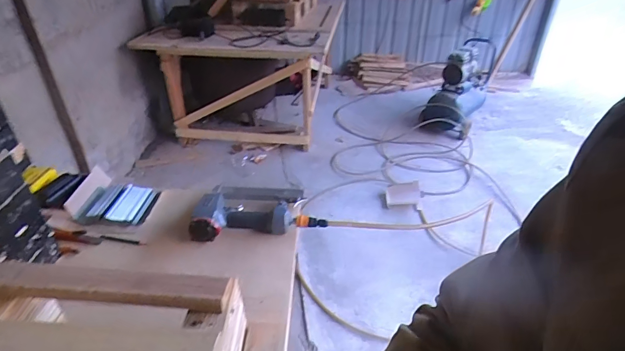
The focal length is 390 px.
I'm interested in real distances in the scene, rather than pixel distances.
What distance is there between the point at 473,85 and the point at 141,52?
174.7cm

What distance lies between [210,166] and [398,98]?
1200 mm

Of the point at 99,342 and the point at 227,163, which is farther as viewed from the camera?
the point at 227,163

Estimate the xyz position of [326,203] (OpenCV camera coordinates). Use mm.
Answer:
(64, 128, 1780)

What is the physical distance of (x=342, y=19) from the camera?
2380 millimetres

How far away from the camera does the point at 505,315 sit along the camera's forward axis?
0.955ft

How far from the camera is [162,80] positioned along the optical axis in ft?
6.056

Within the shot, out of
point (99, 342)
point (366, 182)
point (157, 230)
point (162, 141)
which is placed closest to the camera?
point (99, 342)

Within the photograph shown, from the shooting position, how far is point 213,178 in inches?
77.47

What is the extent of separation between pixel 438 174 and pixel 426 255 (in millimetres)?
515

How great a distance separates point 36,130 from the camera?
1339mm

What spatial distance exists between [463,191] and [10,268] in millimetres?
1703

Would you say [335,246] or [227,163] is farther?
[227,163]

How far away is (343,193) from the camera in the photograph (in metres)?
1.815

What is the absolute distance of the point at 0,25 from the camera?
1.141m

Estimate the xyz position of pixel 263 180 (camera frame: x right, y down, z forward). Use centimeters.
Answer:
(-24.4, 2.3, 193.3)

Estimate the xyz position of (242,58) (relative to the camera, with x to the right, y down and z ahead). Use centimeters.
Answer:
(-29.4, -49.2, 162.7)

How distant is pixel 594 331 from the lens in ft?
0.641

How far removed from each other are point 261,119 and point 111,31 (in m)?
0.894

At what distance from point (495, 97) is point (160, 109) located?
2.030 meters

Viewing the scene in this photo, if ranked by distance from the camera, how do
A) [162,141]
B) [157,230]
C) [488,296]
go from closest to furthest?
[488,296], [157,230], [162,141]

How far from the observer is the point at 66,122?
56.23 inches

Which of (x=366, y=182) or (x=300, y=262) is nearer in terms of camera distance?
(x=300, y=262)
